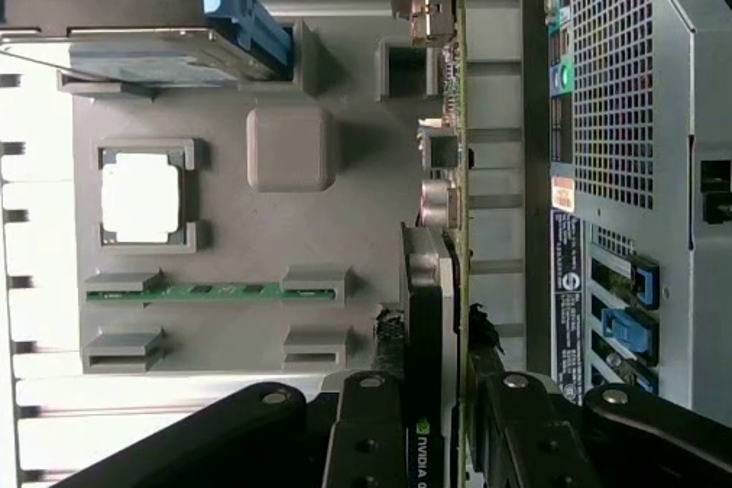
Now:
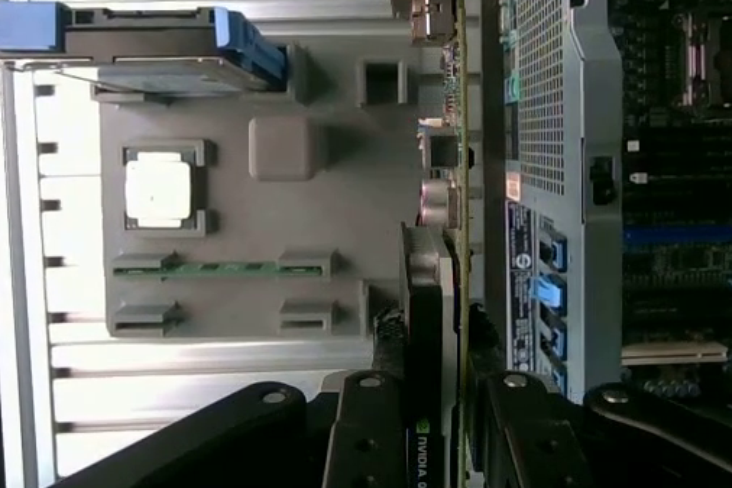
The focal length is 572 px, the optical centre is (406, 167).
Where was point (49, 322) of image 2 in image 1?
[14, 352]
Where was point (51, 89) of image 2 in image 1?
[15, 79]
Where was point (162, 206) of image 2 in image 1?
[145, 216]
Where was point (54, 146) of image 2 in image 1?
[19, 147]
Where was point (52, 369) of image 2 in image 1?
[17, 408]
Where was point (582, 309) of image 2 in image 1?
[689, 359]
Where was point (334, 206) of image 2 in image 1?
[348, 217]
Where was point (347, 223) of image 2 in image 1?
[364, 237]
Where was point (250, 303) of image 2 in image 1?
[250, 331]
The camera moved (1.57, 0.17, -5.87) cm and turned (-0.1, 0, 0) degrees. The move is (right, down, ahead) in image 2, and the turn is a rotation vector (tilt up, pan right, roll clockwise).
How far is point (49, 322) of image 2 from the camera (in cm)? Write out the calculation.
Same point in image 1: (14, 352)
Lens distortion: small
With the camera's turn undone = (14, 352) rotated by (0.1, 0, 0) degrees = (14, 351)
Disparity in x = 14 − 49 = -35 px
Pixels from centre = 14 − 406 = -392 px
Depth = (focal length × move right − pixels from centre × move ahead) ÷ disparity = (572 × 1.57 − (-392) × (-5.87)) ÷ (-35) = (898.04 − 2301.04) ÷ (-35) = -1403 ÷ (-35) = 40.1 cm
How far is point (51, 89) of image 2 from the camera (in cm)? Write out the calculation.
Same point in image 1: (15, 79)
Lens distortion: small
With the camera's turn undone = (15, 79) rotated by (0.1, 0, 0) degrees = (15, 78)
Disparity in x = 15 − 51 = -36 px
Pixels from centre = 15 − 406 = -391 px
Depth = (focal length × move right − pixels from centre × move ahead) ÷ disparity = (572 × 1.57 − (-391) × (-5.87)) ÷ (-36) = (898.04 − 2295.17) ÷ (-36) = -1397.13 ÷ (-36) = 38.8 cm
